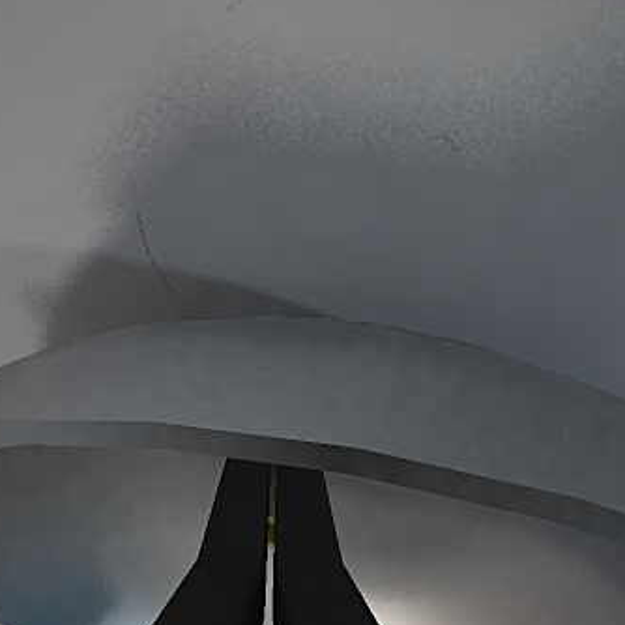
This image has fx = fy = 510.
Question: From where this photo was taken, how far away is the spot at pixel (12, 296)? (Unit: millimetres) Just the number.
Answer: 86

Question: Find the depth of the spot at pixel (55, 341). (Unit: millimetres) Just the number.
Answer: 92

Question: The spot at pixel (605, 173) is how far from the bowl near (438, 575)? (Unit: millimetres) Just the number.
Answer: 99

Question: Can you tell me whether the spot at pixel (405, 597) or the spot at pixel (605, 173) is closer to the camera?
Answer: spot at pixel (605, 173)

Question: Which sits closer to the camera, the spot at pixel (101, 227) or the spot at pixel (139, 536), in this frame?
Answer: spot at pixel (101, 227)

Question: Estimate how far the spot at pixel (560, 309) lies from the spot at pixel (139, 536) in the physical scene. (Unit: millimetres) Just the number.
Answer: 103

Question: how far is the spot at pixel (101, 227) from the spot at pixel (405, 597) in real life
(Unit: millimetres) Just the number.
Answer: 113

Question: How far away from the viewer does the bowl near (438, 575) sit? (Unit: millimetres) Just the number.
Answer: 118

